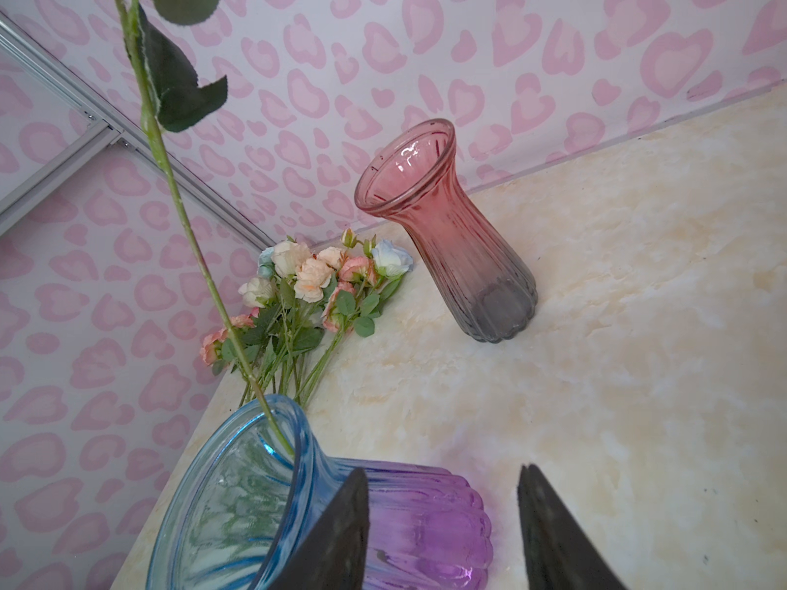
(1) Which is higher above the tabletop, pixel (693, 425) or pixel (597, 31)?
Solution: pixel (597, 31)
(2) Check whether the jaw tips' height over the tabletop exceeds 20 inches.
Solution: no
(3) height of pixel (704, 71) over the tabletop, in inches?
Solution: 1.1 inches
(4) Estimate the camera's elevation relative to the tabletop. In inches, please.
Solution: 12.8 inches
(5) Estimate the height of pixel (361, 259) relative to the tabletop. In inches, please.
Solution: 1.9 inches
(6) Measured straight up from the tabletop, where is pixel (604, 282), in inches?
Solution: 0.0 inches
